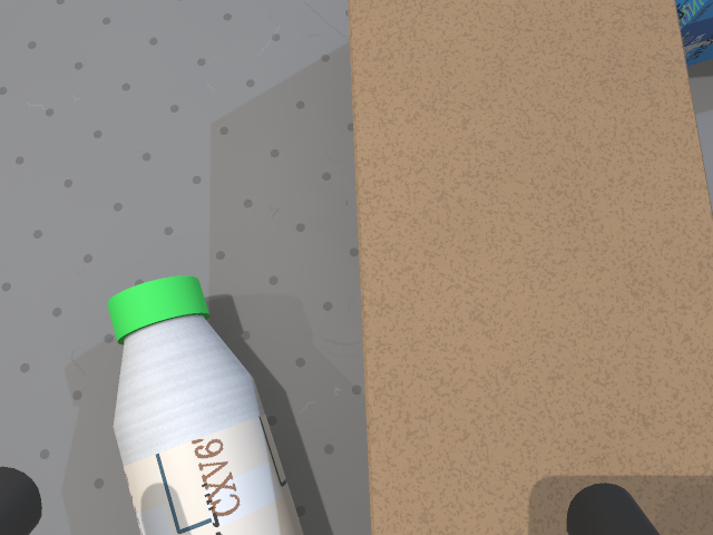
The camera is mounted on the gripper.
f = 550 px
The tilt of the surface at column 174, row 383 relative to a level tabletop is 24 deg.
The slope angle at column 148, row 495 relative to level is 30 deg.
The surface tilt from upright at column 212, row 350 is 29 deg.
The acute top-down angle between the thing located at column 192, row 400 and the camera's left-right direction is 70 deg.
